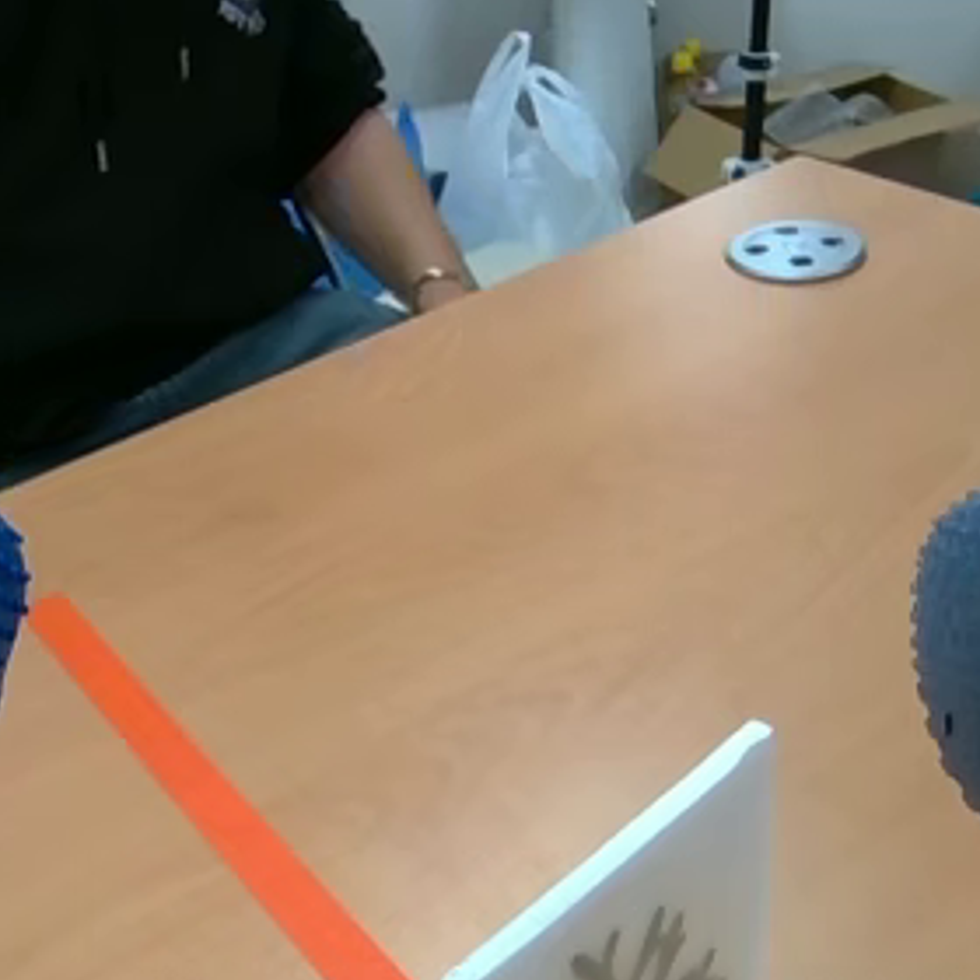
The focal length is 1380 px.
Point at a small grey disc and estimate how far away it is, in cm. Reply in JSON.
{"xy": [789, 250], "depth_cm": 79.4}
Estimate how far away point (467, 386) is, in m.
0.71
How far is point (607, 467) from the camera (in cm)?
63.2
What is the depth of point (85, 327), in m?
0.92
